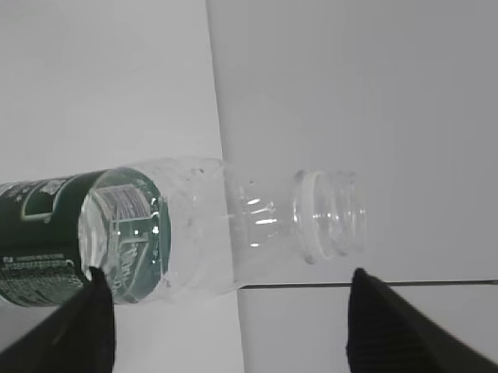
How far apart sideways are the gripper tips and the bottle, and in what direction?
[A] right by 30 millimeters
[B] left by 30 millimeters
[B]
